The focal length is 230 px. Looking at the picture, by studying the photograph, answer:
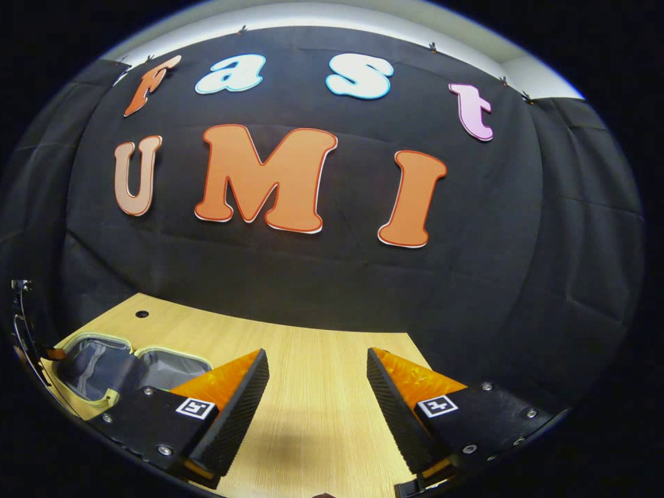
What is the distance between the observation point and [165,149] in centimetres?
46.2

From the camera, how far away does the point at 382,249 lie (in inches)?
23.76

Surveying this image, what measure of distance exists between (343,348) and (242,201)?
56.4 cm

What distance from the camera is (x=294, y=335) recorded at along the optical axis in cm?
65.1

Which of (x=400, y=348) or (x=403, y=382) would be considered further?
(x=400, y=348)

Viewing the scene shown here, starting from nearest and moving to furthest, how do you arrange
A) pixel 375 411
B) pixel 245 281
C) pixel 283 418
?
1. pixel 283 418
2. pixel 375 411
3. pixel 245 281

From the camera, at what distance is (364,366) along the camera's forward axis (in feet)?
1.803

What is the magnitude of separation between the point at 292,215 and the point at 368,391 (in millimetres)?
548

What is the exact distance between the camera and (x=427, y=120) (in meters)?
0.480

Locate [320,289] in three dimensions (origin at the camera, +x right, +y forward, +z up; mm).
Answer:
(-32, 639, -133)

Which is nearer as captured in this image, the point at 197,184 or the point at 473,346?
the point at 197,184

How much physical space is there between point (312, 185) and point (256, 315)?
48.5cm

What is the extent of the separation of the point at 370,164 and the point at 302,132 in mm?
194

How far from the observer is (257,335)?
0.610 meters

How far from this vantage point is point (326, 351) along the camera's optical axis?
23.60 inches

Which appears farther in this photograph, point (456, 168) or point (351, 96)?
point (456, 168)

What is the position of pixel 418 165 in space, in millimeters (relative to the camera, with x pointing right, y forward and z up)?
(233, 526, 251)

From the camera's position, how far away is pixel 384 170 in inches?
20.86

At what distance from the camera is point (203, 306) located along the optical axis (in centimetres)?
64.9

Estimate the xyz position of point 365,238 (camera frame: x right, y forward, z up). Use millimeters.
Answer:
(90, 591, 30)

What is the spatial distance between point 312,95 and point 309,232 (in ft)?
1.408

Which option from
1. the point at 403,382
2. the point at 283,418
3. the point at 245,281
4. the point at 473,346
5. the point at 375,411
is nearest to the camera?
the point at 403,382

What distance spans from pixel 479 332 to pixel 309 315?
73.3 centimetres
